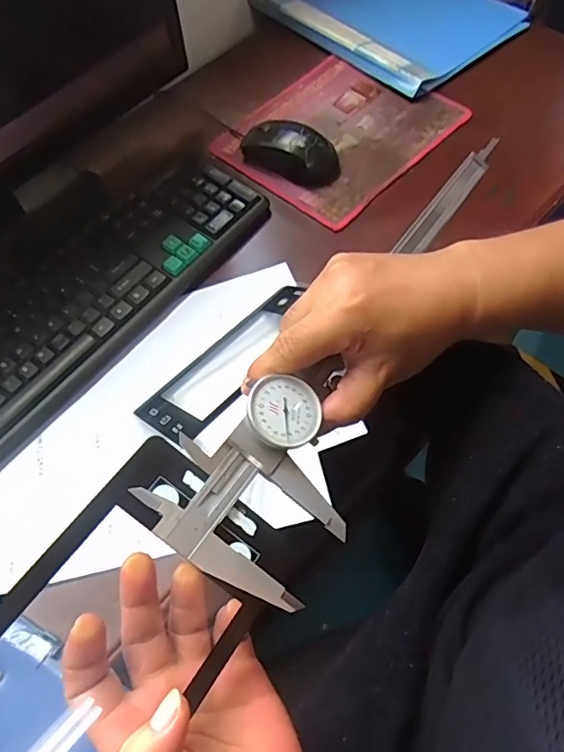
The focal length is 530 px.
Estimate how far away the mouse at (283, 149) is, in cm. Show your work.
Edges: (246, 133), (340, 174)
True size ≈ 11.6 cm
Apparent size = √((340 − 246)² + (174 − 133)²) = 103 px
Distance from the camera = focal length × true size / apparent size = 530 × 11.6 / 103 = 59.7 cm
